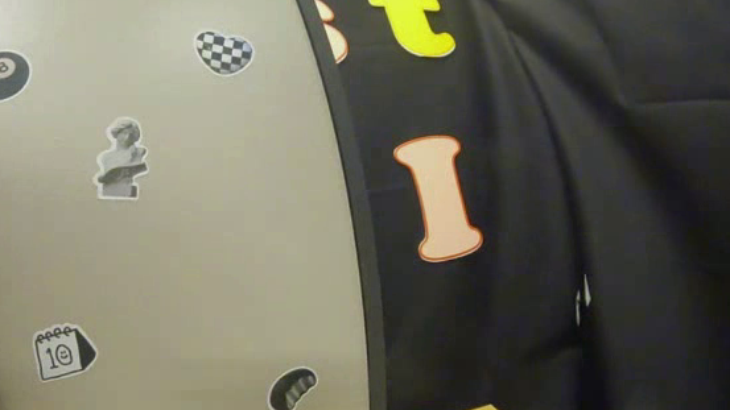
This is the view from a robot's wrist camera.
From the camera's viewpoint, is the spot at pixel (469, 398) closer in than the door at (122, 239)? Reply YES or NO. NO.
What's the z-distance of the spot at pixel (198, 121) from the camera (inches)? About 10.8 in.
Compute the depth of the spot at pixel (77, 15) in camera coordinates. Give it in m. 0.222 m from the camera.
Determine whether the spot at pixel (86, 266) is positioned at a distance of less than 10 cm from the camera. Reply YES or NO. NO.
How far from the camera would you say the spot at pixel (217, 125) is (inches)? Maybe 11.2 in.
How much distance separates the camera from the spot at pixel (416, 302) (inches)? It's 35.4 in away.
